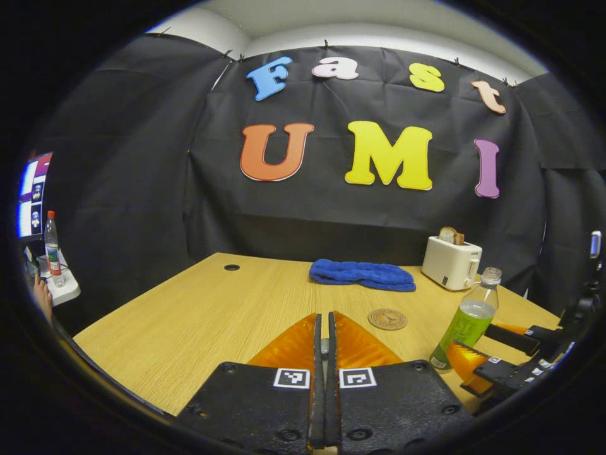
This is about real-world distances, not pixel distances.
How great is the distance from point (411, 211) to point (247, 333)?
26.25 inches

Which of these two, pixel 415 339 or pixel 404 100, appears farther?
pixel 404 100

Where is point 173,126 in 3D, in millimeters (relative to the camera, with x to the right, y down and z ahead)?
(-615, -522, 675)

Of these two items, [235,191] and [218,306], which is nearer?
[218,306]

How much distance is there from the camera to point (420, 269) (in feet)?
2.173

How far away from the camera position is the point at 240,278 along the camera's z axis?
1.847 feet

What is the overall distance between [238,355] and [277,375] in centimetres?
26.0

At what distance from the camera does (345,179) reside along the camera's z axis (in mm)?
704

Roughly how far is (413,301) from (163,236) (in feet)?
3.130

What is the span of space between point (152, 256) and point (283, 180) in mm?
664

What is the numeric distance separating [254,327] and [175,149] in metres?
0.879

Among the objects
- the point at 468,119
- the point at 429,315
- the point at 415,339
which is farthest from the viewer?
the point at 468,119

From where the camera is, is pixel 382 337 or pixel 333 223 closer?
pixel 382 337

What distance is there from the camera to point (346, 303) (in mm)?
452

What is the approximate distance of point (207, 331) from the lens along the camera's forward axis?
0.296 metres

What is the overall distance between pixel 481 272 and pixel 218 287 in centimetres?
102.0

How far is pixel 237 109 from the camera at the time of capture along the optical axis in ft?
2.615

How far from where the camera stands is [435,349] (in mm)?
200

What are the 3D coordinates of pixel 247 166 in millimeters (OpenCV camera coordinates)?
(-235, -284, 779)

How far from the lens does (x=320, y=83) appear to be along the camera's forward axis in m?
0.716

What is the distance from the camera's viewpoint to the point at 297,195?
0.738 meters

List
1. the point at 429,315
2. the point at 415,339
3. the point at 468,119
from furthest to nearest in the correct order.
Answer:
1. the point at 468,119
2. the point at 429,315
3. the point at 415,339

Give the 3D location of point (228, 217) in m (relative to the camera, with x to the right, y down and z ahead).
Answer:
(-0.312, -0.046, 0.798)
